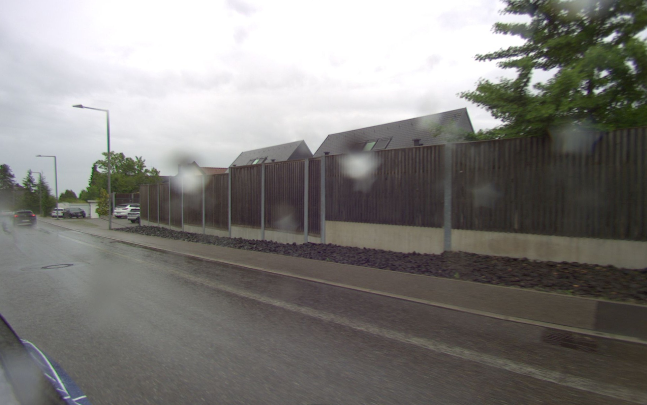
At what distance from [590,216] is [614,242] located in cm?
57

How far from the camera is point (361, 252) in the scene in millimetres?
9116

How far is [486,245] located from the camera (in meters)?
7.49

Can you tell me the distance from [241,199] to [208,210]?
293 cm

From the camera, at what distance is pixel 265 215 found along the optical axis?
12.7 m

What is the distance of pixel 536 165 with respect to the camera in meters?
6.87

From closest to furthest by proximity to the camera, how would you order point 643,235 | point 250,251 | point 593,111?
1. point 643,235
2. point 593,111
3. point 250,251

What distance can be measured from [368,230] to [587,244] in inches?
190

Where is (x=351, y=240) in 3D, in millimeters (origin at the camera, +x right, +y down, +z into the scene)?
(979, 1103, 9833)

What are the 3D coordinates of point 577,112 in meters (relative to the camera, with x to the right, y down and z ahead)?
(5.43, -1.82, 7.07)

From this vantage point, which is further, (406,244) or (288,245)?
(288,245)

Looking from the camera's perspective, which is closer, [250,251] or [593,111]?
[593,111]

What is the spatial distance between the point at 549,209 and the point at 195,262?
14.9m

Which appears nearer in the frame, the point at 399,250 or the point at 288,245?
the point at 399,250

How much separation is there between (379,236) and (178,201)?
13.3 m

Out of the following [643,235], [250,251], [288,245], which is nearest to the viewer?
[643,235]

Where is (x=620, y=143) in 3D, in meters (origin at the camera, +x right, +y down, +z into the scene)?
(5.45, -1.01, 6.07)

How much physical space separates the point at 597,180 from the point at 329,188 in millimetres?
6372

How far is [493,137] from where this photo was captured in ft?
24.3

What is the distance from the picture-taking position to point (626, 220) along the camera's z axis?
6082 mm

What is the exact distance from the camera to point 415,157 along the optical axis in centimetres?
851

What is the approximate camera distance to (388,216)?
906 cm

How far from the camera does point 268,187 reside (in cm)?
1251
